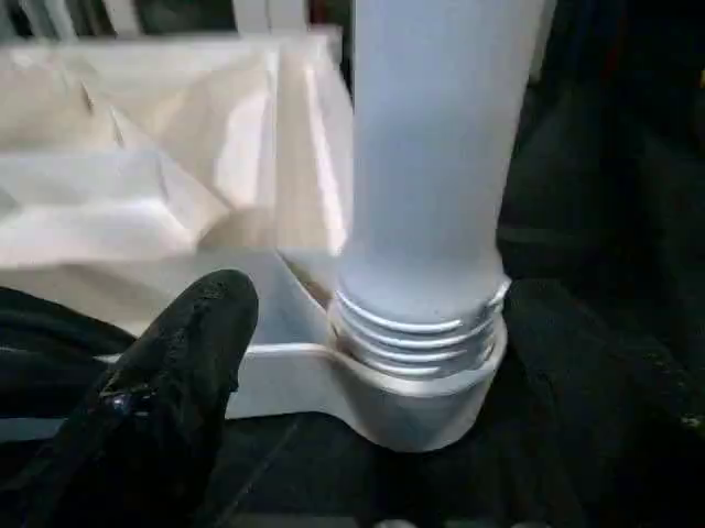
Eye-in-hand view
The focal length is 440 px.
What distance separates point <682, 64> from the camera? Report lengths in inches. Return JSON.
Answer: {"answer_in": 19.5}
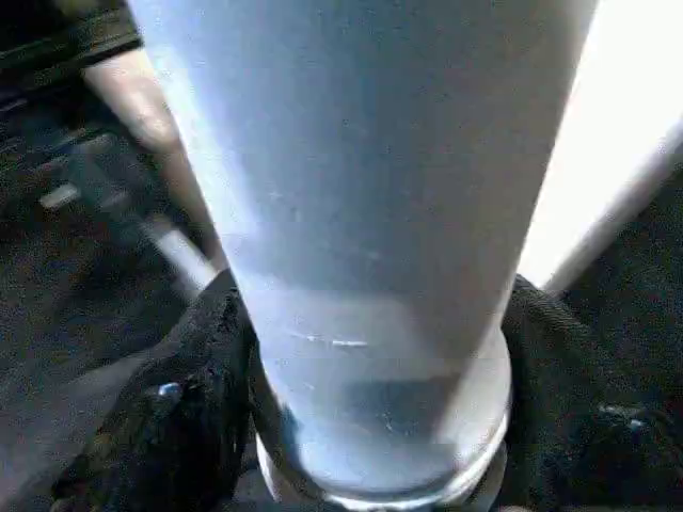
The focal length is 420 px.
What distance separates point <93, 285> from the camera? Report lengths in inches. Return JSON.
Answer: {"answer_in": 7.2}
